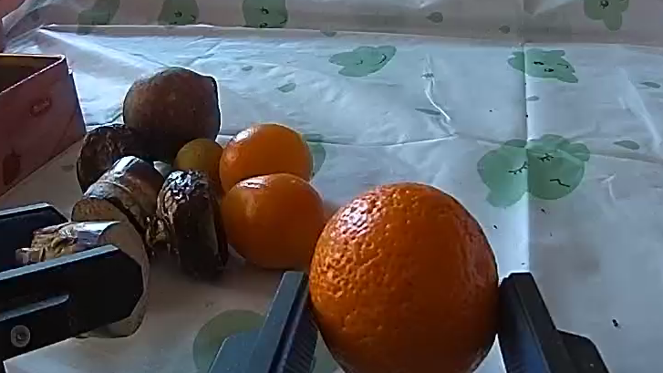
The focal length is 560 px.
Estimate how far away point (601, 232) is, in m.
0.20
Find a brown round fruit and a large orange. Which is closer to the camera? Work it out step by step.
Brown round fruit: at (170, 108), depth ≈ 23.8 cm
Large orange: at (404, 273), depth ≈ 10.0 cm
Comparison: 10.0 < 23.8
Closer to the camera: large orange
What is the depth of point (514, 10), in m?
0.43
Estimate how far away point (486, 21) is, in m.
0.43
